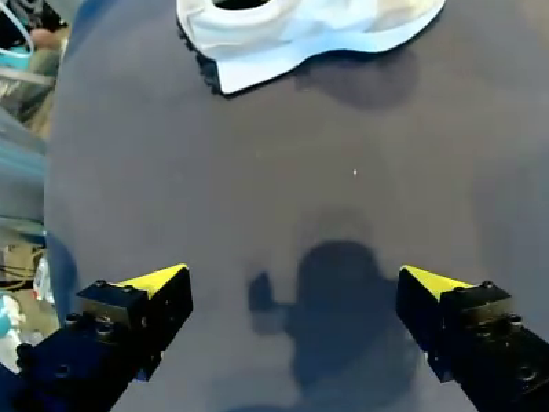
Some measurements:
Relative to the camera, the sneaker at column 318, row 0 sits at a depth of 7.0 inches.
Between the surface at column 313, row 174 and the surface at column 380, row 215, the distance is 2.7 inches.
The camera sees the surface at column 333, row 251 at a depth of 9.3 inches.
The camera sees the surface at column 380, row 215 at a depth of 9.1 inches.
